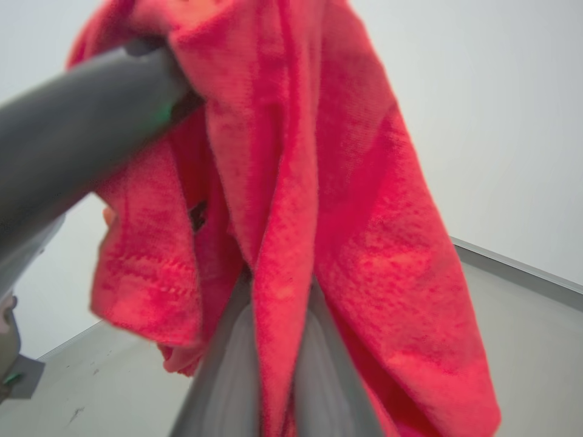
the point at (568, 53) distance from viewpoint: 0.483 meters.
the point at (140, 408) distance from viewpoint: 0.554 meters.
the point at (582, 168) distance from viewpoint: 0.537 meters.
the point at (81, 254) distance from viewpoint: 0.594 meters.
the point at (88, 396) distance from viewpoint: 0.573 meters.
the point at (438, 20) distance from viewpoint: 0.582 meters.
